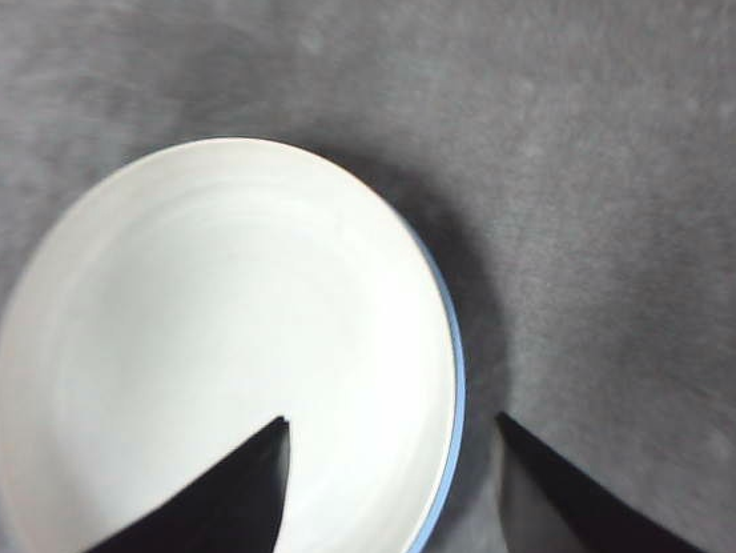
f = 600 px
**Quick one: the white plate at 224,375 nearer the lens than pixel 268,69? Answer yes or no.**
yes

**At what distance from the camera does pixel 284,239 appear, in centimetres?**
The depth is 26.3 centimetres.

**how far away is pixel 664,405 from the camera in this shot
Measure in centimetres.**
Around 20.1 centimetres.

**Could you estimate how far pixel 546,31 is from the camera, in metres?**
Pixel 546,31 sits about 0.254 metres away.

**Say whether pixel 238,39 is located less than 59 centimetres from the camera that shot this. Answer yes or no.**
yes

